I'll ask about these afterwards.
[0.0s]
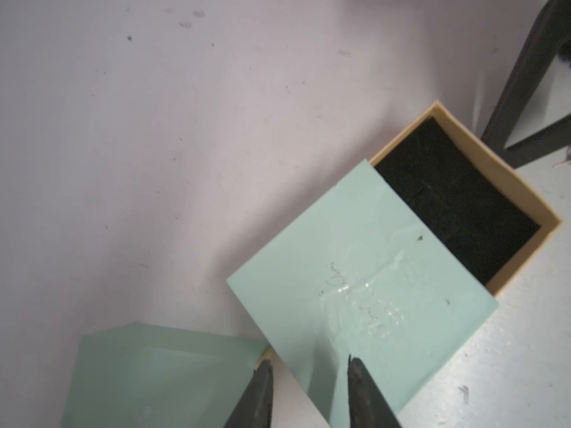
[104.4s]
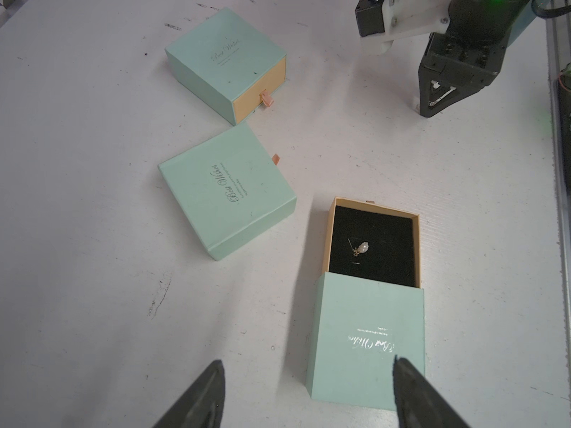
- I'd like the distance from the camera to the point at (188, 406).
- approximately 6.7 cm
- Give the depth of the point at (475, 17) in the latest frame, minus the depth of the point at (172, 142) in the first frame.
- 3.2 cm
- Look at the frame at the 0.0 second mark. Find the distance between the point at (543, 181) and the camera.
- approximately 14.5 cm
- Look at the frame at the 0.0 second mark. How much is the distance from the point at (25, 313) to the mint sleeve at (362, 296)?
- approximately 21.8 cm
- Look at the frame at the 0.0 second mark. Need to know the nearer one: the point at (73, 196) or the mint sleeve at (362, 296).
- the mint sleeve at (362, 296)
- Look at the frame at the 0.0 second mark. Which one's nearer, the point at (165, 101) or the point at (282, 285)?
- the point at (282, 285)
